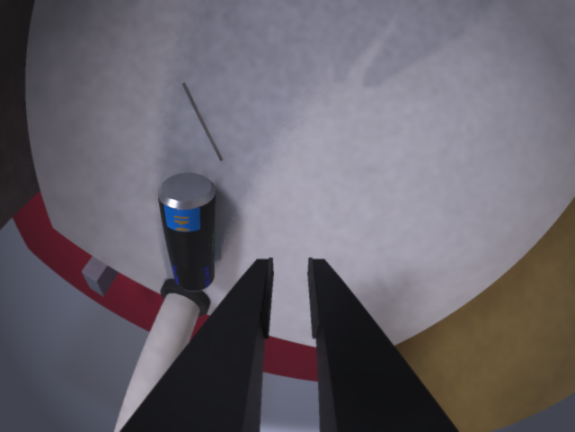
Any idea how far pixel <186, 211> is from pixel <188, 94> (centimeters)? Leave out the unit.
10
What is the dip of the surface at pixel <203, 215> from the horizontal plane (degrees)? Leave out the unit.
59
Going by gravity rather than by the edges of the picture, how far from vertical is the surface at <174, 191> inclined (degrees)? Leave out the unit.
0
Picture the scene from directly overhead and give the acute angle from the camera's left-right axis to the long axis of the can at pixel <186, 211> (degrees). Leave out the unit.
77
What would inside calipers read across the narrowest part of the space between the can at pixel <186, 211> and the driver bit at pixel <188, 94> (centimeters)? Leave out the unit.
2
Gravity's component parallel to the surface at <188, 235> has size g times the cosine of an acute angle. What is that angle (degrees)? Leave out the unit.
65
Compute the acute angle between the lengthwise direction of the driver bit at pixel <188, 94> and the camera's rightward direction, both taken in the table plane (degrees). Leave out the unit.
70
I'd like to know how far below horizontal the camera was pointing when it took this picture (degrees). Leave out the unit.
52
